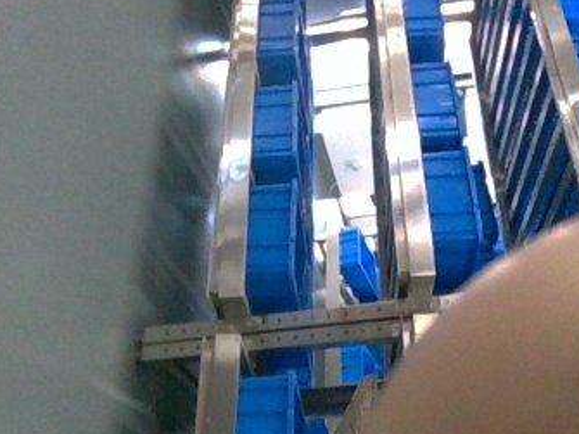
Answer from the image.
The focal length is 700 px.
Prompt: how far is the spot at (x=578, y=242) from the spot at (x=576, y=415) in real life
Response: About 2.0 centimetres apart.

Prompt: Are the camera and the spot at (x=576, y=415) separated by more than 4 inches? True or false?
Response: False.

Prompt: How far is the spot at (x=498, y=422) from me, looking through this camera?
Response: About 6.4 centimetres.

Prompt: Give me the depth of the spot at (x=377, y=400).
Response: Its depth is about 8.4 centimetres.

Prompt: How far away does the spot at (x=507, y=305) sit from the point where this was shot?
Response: Its depth is about 7.1 centimetres.

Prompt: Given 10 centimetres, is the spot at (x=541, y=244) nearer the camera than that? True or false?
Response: True.

